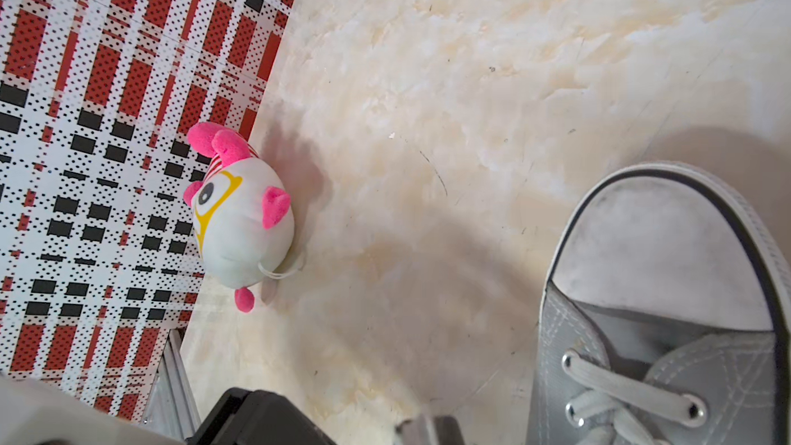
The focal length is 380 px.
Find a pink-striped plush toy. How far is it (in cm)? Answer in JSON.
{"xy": [240, 223], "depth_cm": 34.4}
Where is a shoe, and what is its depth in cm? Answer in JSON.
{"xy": [669, 369], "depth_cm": 12.1}
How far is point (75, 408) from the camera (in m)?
0.088
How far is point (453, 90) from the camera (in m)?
0.273
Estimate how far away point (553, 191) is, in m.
0.205
